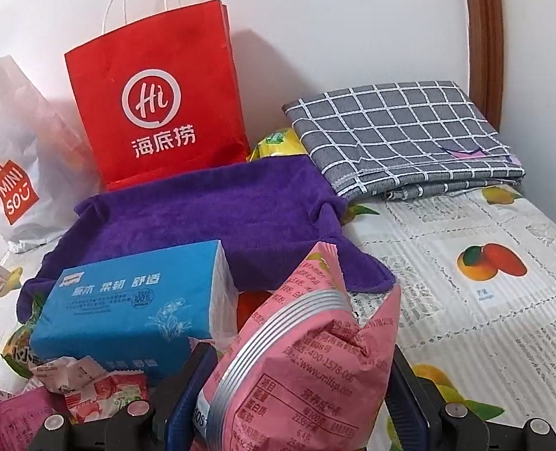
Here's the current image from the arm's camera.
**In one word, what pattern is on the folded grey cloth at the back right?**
Checked

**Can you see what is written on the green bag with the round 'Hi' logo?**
That bag is red, not green.

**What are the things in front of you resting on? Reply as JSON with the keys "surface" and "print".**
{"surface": "tablecloth", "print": "fruit"}

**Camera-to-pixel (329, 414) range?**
That's 6.4 centimeters.

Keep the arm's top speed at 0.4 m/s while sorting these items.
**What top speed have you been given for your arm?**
My arm's top speed is 0.4 m/s.

